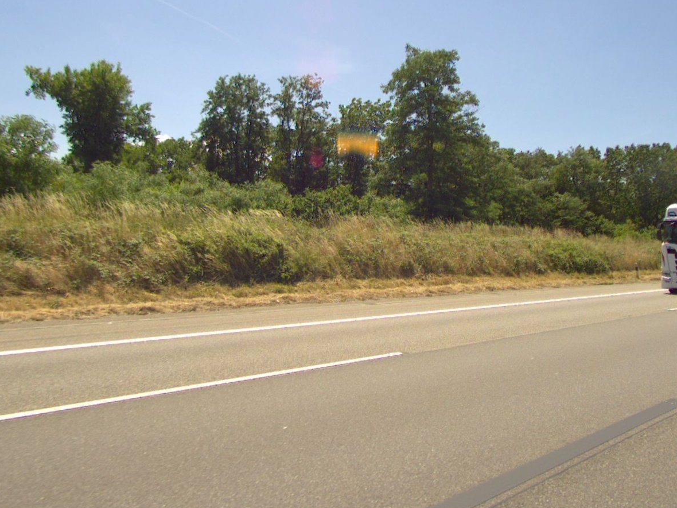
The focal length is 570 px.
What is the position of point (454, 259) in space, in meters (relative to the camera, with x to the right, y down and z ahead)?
(5.21, 0.22, 25.91)

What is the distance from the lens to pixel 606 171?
2818 inches

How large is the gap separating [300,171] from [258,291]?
49386 millimetres

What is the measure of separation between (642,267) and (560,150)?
133 feet

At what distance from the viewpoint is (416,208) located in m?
38.9

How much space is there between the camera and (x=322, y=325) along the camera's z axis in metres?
12.0

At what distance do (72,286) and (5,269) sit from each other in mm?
1575

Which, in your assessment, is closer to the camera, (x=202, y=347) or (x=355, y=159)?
(x=202, y=347)

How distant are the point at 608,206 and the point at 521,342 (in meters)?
68.2

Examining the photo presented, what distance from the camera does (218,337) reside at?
1007 centimetres

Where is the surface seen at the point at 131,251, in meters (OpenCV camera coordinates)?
(-5.99, -0.07, 16.23)

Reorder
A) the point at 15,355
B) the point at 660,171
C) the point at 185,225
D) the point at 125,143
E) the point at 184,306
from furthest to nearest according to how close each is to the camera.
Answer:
1. the point at 660,171
2. the point at 125,143
3. the point at 185,225
4. the point at 184,306
5. the point at 15,355

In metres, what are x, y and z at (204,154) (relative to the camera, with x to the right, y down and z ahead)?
(-17.95, -12.88, 75.61)

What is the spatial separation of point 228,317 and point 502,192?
51.3 meters

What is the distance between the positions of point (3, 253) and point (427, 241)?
1661cm

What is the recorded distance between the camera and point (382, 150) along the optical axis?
78485mm

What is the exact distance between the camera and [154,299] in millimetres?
15111

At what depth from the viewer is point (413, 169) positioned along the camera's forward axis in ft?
127

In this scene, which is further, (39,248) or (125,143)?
(125,143)

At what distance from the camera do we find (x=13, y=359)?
308 inches

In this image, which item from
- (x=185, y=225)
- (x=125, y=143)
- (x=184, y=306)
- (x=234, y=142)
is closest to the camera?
(x=184, y=306)

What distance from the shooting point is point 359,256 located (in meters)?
22.2

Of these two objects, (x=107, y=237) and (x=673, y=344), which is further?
(x=107, y=237)
